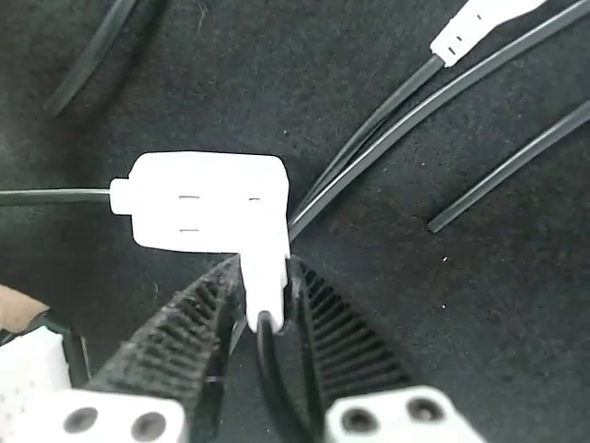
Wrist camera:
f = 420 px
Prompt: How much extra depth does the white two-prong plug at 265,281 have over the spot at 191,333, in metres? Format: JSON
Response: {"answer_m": 0.030}

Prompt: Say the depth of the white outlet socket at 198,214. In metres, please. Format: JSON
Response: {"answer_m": 0.128}

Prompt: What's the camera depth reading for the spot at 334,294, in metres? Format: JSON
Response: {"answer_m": 0.112}

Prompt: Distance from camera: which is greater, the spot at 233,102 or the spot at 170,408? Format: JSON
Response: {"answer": "spot at 233,102"}

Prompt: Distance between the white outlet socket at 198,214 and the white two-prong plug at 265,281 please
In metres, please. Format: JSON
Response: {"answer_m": 0.029}

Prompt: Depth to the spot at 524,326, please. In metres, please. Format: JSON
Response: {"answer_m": 0.162}

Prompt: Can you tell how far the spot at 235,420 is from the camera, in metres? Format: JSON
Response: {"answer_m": 0.194}

